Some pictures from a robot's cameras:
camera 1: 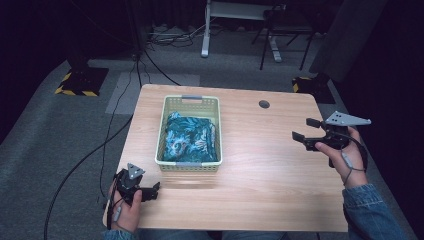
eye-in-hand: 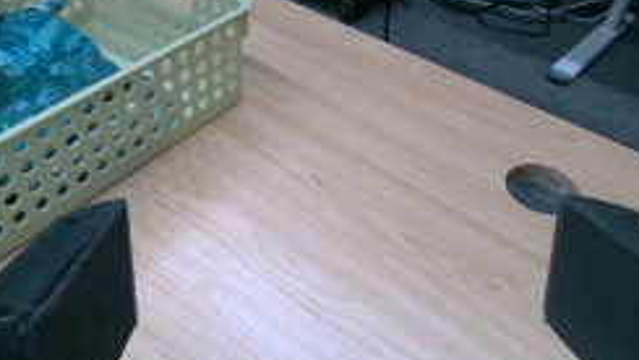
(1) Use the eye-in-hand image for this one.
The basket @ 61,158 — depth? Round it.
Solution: 0.32 metres
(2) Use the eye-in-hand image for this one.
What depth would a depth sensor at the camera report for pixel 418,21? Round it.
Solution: 1.87 metres
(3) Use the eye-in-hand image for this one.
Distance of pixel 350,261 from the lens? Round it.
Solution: 0.34 metres
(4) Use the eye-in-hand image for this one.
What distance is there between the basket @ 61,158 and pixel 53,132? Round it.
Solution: 0.02 metres
